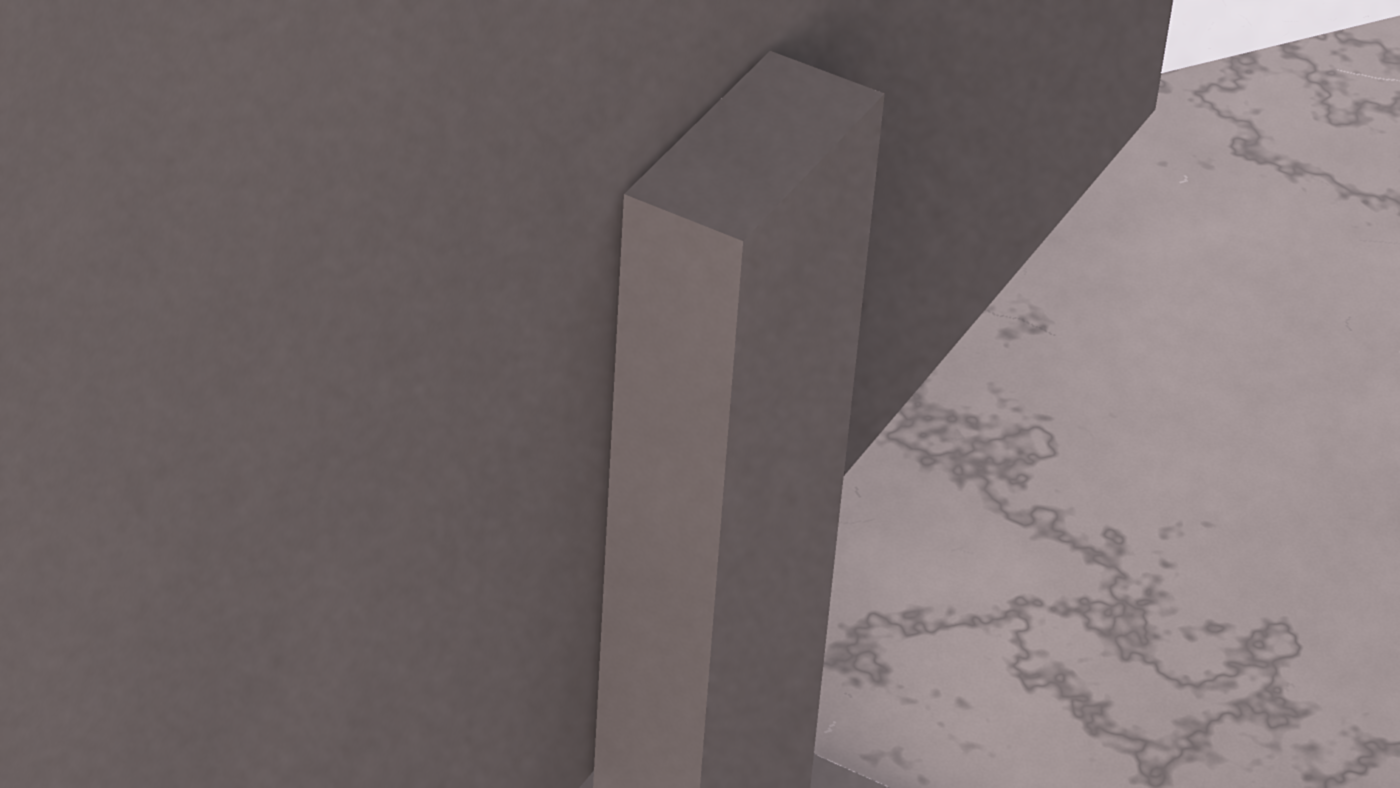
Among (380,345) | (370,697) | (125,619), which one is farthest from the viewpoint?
(370,697)

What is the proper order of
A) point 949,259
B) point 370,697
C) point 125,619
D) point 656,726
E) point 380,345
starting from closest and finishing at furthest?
point 125,619 < point 380,345 < point 370,697 < point 656,726 < point 949,259

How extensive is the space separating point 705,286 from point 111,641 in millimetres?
154

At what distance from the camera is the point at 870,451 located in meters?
1.05

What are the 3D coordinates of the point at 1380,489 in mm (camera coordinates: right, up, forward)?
(194, -27, 1046)

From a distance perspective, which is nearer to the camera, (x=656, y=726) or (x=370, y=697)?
(x=370, y=697)

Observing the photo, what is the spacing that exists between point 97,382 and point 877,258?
0.31 metres

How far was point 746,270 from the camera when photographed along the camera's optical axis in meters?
0.67

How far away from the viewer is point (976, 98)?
83.2 centimetres

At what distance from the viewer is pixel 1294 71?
1203 mm

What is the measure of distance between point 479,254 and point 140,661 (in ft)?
0.33

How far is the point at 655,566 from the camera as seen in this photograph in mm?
722

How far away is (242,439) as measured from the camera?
57.5 centimetres

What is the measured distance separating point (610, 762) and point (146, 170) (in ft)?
0.90

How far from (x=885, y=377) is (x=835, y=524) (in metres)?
0.09

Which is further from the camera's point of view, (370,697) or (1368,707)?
(1368,707)

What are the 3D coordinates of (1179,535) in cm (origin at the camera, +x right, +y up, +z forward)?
(13.4, -4.0, 102.6)

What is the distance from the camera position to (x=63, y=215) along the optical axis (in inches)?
19.84

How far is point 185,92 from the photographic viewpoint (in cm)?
52.1

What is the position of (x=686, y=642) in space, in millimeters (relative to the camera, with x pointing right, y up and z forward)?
(-3, -49, 729)

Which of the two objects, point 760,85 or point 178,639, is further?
point 760,85

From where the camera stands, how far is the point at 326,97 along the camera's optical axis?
55.8cm

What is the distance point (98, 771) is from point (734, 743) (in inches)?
8.44
